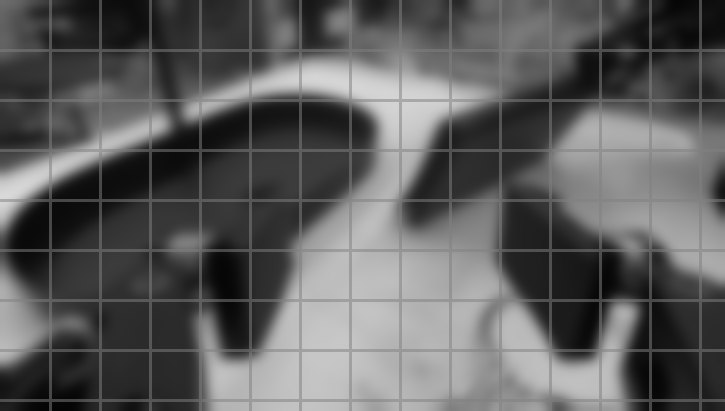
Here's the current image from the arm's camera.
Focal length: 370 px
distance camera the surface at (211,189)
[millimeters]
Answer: The z-distance from the camera to the surface at (211,189) is 307 millimeters.
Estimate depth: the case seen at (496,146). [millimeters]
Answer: From the viewpoint of this photo, the case seen at (496,146) is 264 millimeters away.
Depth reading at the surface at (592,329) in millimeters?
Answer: As far as I can tell, the surface at (592,329) is 75 millimeters from the camera.
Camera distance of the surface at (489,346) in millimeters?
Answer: The distance from the camera to the surface at (489,346) is 197 millimeters.
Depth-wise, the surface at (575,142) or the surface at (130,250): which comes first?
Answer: Of the surface at (575,142) and the surface at (130,250), the one in front from the camera's view is the surface at (130,250).
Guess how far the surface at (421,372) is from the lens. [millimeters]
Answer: The distance between the lens and the surface at (421,372) is 185 millimeters.
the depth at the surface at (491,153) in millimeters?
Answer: Looking through the camera, the surface at (491,153) is about 266 millimeters away.
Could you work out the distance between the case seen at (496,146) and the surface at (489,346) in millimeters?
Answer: As the crow flies, the case seen at (496,146) to the surface at (489,346) is 138 millimeters.
